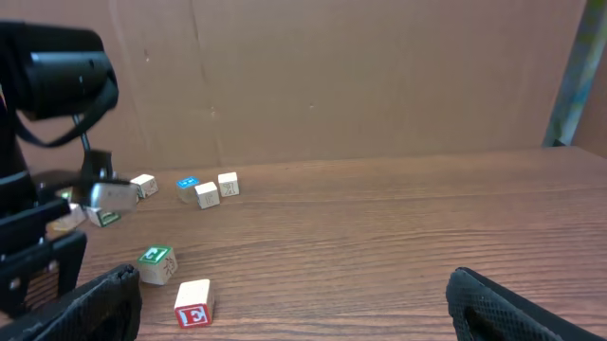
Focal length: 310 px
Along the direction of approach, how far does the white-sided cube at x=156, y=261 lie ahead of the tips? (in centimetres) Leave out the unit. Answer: 19.3
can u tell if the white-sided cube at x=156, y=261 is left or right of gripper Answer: left
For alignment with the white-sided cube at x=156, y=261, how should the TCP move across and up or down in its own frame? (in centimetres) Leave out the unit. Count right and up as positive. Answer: -16.0, -16.3
